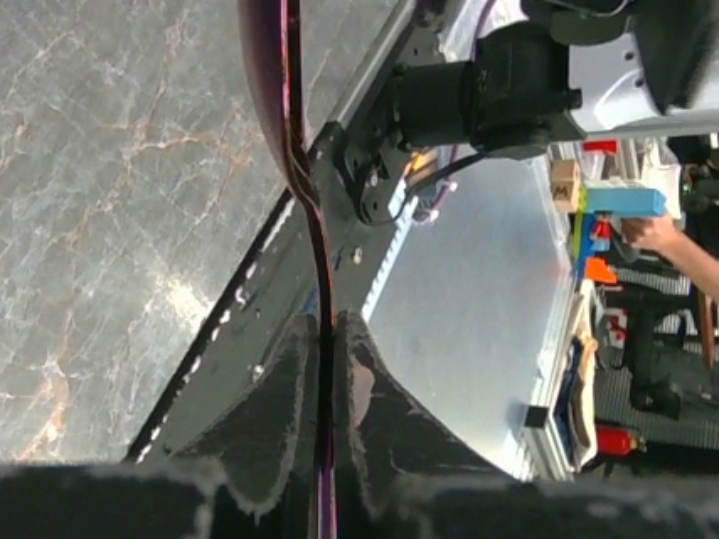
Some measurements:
foreground pick, the spot at (228, 423) vs the spot at (556, 475)	The spot at (228, 423).
the spot at (216, 213) camera depth	15.6 inches.
depth reading for the spot at (165, 32)	14.1 inches.
